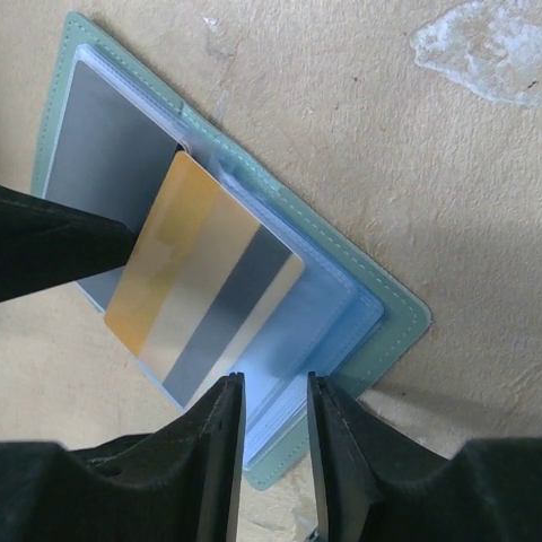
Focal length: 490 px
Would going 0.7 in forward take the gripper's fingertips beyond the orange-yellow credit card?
no
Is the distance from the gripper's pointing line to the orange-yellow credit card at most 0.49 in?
no
